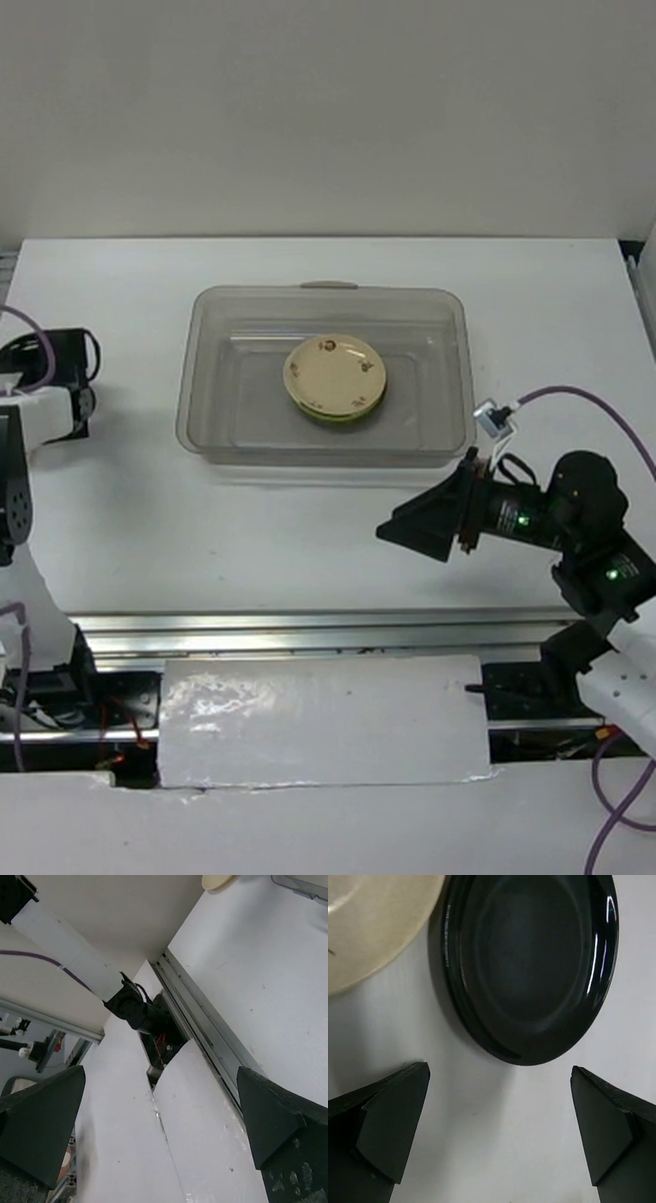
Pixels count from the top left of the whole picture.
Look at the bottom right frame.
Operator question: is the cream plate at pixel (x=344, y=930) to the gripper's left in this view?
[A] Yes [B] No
[A] Yes
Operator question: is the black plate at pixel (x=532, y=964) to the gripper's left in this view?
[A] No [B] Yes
[A] No
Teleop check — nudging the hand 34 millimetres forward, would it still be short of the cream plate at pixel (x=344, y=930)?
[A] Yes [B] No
[B] No
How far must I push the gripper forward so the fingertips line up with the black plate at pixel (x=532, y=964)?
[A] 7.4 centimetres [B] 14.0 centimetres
[A] 7.4 centimetres
